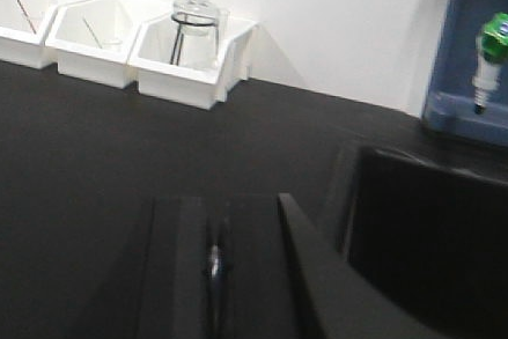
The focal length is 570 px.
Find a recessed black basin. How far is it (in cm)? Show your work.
Pixel: (481, 257)
Edge pixels: (453, 337), (492, 182)
Size in the image = √((492 − 453)² + (337 − 182)²) = 160 px
Physical size ≈ 23.8 cm
Depth = focal length × physical size ÷ size in the image = 570 × 23.8 ÷ 160 = 84.8 cm
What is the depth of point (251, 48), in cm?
108.6
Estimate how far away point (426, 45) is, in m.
1.00
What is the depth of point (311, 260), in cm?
9.2
